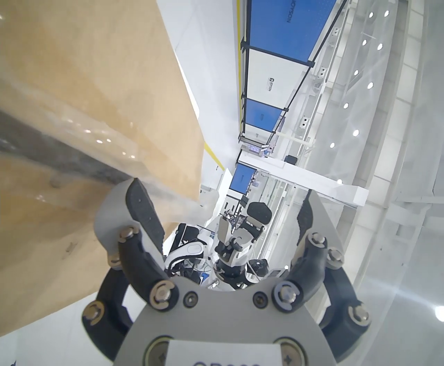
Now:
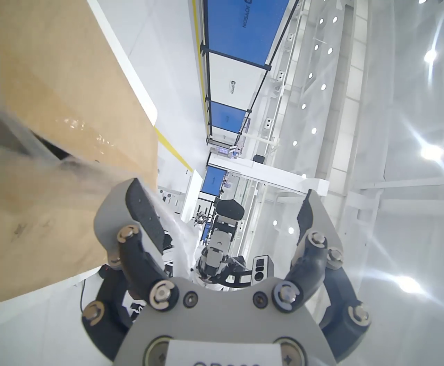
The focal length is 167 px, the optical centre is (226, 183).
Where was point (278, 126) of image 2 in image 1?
[314, 126]
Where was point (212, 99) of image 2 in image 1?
[248, 96]
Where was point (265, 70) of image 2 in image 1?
[307, 67]
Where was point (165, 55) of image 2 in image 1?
[206, 53]
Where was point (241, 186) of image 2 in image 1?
[270, 186]
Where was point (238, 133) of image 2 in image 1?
[272, 132]
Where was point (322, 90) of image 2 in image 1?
[368, 89]
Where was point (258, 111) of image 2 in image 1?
[295, 109]
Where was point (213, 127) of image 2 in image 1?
[247, 124]
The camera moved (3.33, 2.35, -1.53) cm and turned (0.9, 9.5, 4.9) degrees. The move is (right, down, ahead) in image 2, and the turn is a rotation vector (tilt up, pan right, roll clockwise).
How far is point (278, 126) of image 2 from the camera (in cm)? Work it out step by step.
In image 1: (314, 126)
Lens distortion: small
With the camera's turn undone = (314, 126) rotated by (-0.9, -9.5, -4.9) degrees = (276, 127)
Parallax in x = 276 - 278 = -2 px, too small to triangulate
Depth ~ 855.7 cm
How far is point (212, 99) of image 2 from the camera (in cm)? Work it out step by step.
In image 1: (248, 96)
Lens distortion: small
With the camera's turn undone = (248, 96) rotated by (-0.9, -9.5, -4.9) degrees = (213, 99)
Parallax in x = 213 - 212 = 1 px, too small to triangulate
Depth ~ 388.5 cm
